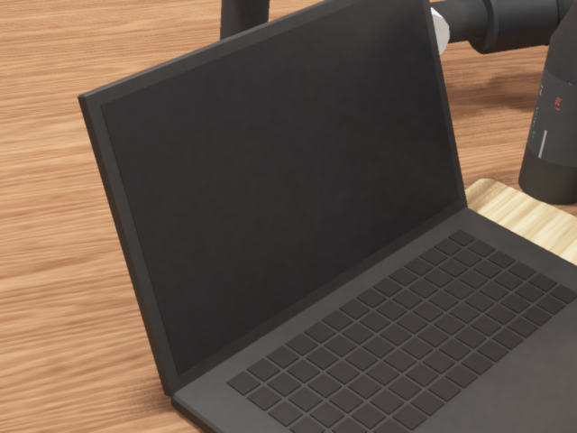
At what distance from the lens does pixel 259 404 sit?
2.378ft

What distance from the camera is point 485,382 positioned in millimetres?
759

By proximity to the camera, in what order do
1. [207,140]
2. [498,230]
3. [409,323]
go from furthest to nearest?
[498,230] > [409,323] > [207,140]

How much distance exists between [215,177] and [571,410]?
0.922ft

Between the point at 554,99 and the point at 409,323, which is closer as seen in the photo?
the point at 409,323

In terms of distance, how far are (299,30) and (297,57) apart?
0.019 meters

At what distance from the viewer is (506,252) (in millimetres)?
886

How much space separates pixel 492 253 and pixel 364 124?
14.9 centimetres

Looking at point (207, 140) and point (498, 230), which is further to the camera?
point (498, 230)

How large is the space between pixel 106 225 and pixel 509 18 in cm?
41.7

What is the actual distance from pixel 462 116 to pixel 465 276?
27.3cm

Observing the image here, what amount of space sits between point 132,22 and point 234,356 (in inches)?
21.55

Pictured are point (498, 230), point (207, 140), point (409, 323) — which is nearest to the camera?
point (207, 140)

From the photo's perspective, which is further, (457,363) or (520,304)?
(520,304)

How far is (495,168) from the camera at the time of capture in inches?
39.83

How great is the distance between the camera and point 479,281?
84.9 cm

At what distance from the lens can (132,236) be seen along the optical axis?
696 millimetres

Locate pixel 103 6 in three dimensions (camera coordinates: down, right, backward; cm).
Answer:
(-22.8, -20.2, -122.5)

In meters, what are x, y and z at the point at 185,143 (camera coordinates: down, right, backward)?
(-0.046, -0.066, -0.719)

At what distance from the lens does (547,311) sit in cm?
82.8

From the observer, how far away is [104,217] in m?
0.903

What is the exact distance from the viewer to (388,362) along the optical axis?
768mm

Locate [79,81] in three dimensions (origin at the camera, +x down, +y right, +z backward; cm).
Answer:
(-13.0, -20.1, -108.4)
